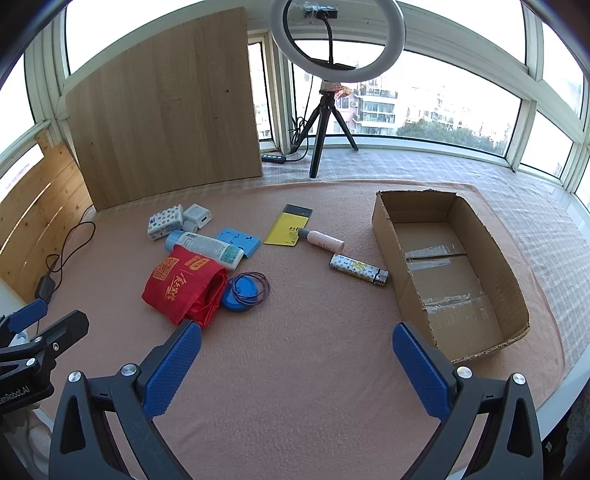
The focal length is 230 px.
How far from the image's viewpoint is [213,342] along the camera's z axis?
0.256m

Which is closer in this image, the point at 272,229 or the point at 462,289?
the point at 462,289

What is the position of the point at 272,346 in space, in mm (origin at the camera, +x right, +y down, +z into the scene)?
(-27, 104, 251)

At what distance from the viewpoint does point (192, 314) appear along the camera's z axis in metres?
0.243

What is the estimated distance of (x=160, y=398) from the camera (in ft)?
0.198

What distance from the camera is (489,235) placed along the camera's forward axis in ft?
0.825

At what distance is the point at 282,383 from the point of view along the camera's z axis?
0.222 meters

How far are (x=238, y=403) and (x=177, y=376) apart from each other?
0.569ft

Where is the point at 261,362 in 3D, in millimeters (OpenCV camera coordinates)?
(-40, 120, 239)

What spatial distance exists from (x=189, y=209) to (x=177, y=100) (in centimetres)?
25.4

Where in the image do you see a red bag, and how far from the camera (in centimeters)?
(181, 284), 25.8 centimeters

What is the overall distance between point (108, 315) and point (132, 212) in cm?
29.3

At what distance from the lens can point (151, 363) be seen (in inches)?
2.62

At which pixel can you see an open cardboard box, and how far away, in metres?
(465, 292), 0.264 metres

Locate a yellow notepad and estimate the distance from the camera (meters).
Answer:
[290, 231], 0.366 meters

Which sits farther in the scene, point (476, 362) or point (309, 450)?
point (476, 362)

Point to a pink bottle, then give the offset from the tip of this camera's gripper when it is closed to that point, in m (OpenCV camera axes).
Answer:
[325, 240], offset (0.040, -0.060, 0.198)

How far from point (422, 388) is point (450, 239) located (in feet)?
1.136

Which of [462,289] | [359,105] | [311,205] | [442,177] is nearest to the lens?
[462,289]

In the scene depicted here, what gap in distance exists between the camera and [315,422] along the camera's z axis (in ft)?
0.627

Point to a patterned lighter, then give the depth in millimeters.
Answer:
(358, 268), 300 millimeters

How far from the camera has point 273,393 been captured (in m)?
0.215
